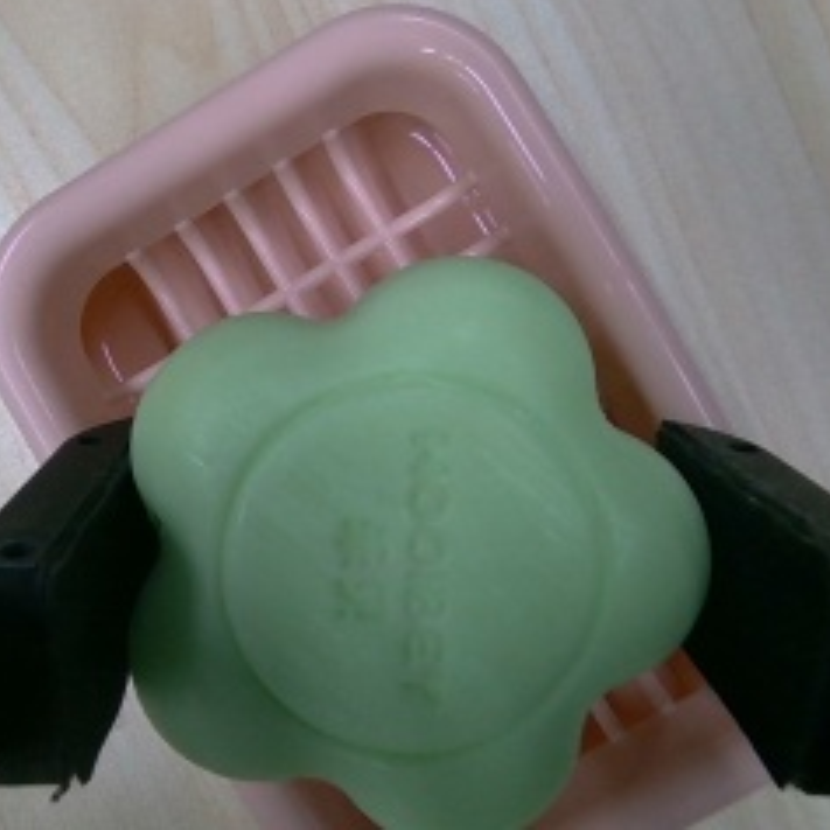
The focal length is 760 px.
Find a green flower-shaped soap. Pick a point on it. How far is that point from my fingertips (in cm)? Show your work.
Where the fingertips would meet: at (388, 453), depth: about 11.2 cm
Green flower-shaped soap: at (429, 576), depth: about 6.9 cm
Forward = object depth - fingertip depth = 6.9 - 11.2 = -4.3 cm
Right of the fingertips: about 0.0 cm
Down from the fingertips: about 0.9 cm
Straight-line distance = sqrt(forward^2 + right^2 + down^2) = sqrt((-4.3)^2 + 0.0^2 + 0.9^2) = 4.4 cm
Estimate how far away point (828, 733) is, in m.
0.067
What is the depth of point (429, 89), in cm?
10.4
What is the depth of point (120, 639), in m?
0.078
